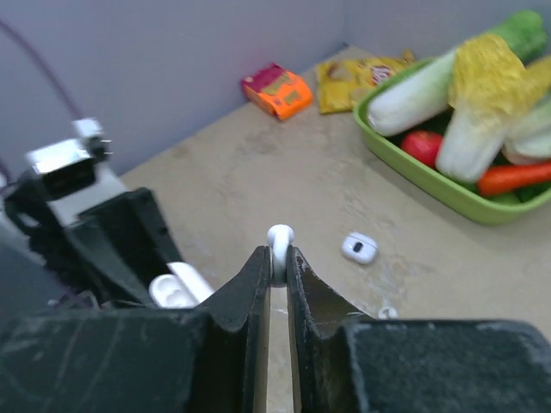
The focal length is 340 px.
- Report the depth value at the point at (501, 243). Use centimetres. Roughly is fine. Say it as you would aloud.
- fifty-two centimetres
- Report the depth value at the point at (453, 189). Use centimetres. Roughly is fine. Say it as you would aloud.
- fifty-one centimetres
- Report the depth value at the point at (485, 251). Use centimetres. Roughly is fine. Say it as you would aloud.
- fifty-two centimetres
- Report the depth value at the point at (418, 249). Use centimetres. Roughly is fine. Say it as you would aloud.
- fifty-four centimetres
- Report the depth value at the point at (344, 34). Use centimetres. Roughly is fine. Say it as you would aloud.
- ninety-three centimetres
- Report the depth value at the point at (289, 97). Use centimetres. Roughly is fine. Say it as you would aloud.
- seventy-six centimetres
